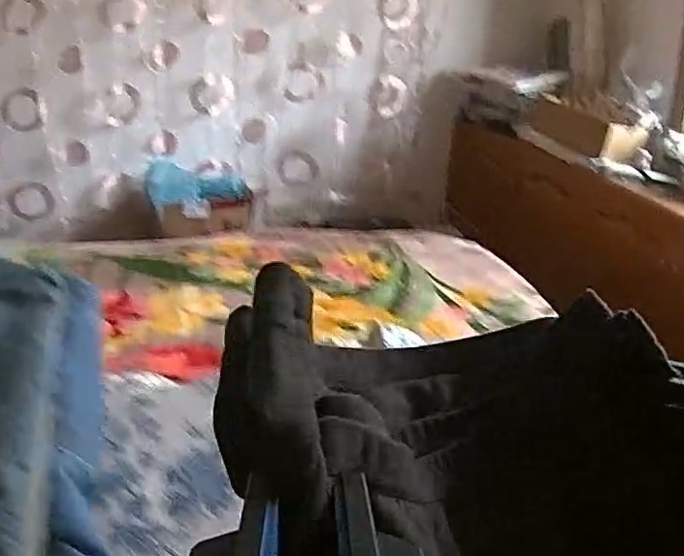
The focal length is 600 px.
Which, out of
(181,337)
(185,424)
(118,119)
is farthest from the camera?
(118,119)

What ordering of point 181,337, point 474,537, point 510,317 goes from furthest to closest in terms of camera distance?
point 510,317
point 181,337
point 474,537

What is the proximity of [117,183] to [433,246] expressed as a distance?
103.5cm

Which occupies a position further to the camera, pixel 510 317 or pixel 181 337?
pixel 510 317

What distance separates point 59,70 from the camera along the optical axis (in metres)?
1.618

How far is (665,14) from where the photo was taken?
1676mm

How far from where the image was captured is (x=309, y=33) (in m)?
1.871

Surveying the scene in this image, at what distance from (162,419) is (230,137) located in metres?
1.655

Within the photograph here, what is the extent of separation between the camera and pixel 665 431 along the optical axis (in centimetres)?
18.1

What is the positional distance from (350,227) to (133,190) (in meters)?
0.752

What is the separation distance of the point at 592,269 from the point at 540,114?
55.1 centimetres

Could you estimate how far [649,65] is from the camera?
1.773 m

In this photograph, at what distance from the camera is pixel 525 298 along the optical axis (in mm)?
1276

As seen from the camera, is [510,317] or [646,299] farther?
[646,299]

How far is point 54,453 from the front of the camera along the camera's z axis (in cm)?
21.6

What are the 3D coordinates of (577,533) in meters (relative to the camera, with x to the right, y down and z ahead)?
(0.078, 0.080, 0.171)

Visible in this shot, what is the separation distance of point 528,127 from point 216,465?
1831 millimetres

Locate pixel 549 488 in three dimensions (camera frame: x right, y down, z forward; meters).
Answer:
(0.069, 0.067, 0.178)

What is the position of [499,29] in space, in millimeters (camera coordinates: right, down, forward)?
(605, -963, 2116)

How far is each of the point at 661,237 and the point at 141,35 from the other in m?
1.608

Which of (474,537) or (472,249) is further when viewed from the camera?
(472,249)

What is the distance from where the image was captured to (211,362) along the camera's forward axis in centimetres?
91.6

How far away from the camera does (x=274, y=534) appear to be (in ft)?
0.306
